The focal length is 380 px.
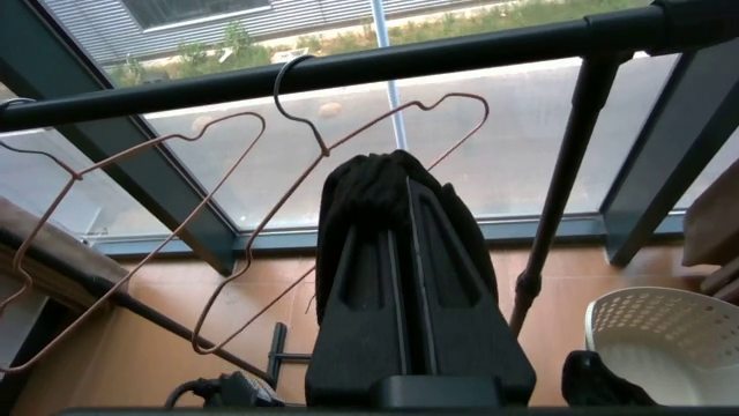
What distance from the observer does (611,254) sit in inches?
52.25

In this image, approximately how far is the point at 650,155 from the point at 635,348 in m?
0.581

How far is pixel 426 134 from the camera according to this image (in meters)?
1.206

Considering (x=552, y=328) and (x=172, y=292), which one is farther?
(x=172, y=292)

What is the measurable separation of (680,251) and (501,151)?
76.8 centimetres

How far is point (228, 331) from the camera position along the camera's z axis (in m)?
1.525

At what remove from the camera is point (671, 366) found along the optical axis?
42.51 inches

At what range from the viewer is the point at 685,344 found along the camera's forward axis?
104.7 centimetres

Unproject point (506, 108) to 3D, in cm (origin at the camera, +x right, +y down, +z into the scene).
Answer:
(40.6, -29.3, 108.9)

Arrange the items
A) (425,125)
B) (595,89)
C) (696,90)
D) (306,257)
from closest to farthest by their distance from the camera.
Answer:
(595,89)
(696,90)
(425,125)
(306,257)

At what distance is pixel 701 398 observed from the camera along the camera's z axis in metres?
1.018

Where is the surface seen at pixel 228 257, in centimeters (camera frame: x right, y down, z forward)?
(-64.8, 22.6, 173.0)

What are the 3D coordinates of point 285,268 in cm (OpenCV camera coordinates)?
(-36.1, 26.6, 165.1)

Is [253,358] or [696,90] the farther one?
[253,358]

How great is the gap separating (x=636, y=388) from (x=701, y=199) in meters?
0.653

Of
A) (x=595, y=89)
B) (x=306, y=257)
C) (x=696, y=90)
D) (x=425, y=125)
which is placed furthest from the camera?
(x=306, y=257)

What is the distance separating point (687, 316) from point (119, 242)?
2.339m

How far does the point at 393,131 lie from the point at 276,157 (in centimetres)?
45.5

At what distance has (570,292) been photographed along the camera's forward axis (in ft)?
4.279

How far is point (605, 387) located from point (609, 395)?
16mm

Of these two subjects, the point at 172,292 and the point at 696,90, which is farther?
the point at 172,292

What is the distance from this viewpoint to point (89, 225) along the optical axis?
185.4 cm

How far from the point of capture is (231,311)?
1.589 m
